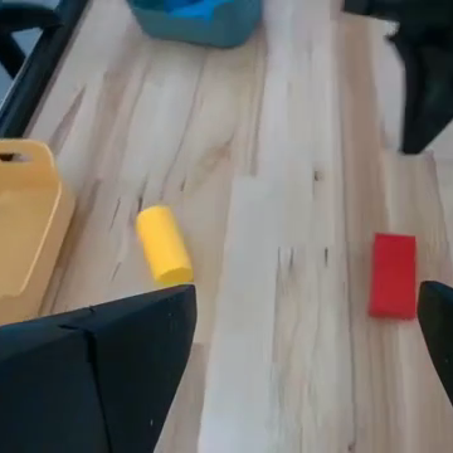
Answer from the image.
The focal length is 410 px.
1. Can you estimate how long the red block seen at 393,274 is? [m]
Around 0.063 m, longest side.
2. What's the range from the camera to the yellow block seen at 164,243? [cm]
It's roughly 31.0 cm from the lens.
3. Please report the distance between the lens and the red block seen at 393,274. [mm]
The red block seen at 393,274 sits about 287 mm away.
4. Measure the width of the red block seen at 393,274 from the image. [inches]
About 1.2 in across.
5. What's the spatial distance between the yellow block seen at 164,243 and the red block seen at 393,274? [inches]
Roughly 6.7 in in a straight line.
